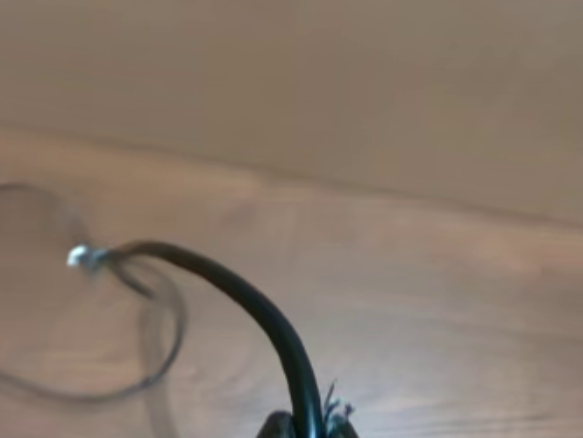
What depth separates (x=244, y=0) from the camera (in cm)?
51.9

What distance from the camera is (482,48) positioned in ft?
1.737

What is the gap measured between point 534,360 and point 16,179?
615 millimetres

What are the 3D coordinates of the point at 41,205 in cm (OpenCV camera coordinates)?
(-27.4, -1.4, 63.8)

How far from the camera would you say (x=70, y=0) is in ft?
1.768

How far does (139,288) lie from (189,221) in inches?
3.85

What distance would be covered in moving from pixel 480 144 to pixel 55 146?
1.615 ft

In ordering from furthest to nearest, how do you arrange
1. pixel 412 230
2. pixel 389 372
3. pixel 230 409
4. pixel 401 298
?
pixel 412 230, pixel 401 298, pixel 389 372, pixel 230 409

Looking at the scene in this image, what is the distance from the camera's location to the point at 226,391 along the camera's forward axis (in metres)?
0.555

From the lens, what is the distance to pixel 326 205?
27.23 inches

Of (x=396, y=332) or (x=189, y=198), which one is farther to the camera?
(x=189, y=198)

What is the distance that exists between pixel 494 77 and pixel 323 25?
177mm

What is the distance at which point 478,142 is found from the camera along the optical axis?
0.630 metres

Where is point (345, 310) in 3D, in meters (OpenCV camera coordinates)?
(0.060, 0.101, 0.618)

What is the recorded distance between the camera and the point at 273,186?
69.5 centimetres

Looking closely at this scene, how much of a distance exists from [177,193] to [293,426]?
1.980 ft

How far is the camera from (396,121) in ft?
2.030

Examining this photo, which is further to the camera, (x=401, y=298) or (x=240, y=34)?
(x=401, y=298)

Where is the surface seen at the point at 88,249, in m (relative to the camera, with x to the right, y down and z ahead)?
(-0.216, 0.033, 0.616)

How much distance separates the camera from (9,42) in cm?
58.8

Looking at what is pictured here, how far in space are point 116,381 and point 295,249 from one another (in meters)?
0.234

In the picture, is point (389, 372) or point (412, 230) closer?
point (389, 372)

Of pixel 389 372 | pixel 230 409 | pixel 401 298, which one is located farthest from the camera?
pixel 401 298
